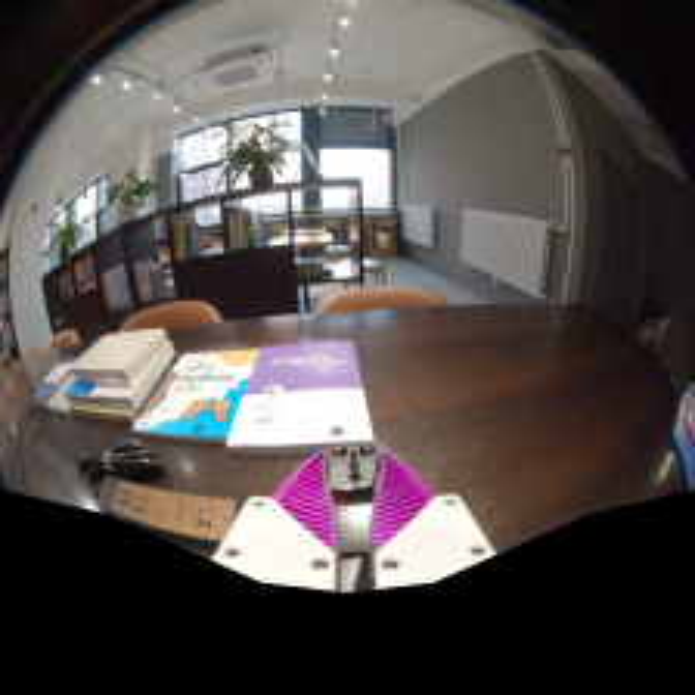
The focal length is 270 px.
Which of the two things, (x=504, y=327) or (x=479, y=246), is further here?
(x=479, y=246)

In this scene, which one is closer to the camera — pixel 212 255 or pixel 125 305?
pixel 212 255

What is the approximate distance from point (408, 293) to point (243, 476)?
2.264 ft

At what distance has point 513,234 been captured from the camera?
7.053 ft

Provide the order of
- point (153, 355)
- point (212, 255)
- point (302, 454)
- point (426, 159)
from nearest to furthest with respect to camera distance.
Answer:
point (302, 454)
point (153, 355)
point (212, 255)
point (426, 159)

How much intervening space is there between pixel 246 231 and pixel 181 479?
1.433 meters

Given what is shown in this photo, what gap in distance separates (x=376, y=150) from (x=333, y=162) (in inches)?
40.96

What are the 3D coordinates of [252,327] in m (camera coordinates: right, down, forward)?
(-0.248, -0.050, 0.677)

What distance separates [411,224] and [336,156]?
2.374m

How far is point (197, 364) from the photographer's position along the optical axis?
50.1cm

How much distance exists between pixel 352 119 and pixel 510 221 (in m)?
4.798

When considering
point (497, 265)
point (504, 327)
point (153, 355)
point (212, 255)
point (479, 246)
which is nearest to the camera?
point (153, 355)

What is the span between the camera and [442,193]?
3.557 meters

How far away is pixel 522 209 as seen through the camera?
199.6 centimetres

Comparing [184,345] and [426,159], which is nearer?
[184,345]

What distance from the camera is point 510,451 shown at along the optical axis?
11.99 inches

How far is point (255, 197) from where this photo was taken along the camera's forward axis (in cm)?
150.1

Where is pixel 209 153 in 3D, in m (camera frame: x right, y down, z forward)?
(-3.165, -4.408, 4.345)

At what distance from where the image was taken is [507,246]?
7.564ft

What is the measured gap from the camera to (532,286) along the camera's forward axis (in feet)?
6.728

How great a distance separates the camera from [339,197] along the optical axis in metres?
5.257

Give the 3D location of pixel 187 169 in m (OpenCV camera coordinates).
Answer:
(-3.760, -4.163, 4.432)

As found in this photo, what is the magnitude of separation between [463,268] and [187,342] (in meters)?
3.594
